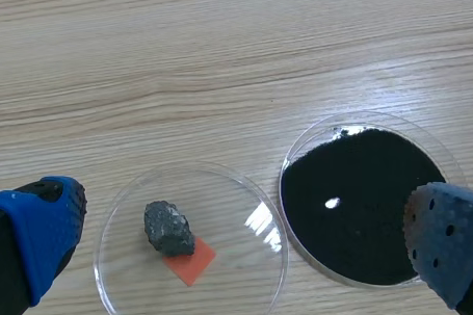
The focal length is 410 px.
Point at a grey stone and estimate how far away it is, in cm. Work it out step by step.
Position in the image: (171, 237)
Edge pixels: (169, 203), (169, 256)
Apparent span = 256 - 203 = 53 px
True span ~ 2.5 cm
Distance from the camera = focal length * true span / apparent span = 410 * 2.5 / 53 = 19.3 cm
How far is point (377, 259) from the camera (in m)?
0.191
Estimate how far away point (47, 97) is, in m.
0.230
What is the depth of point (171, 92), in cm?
22.7
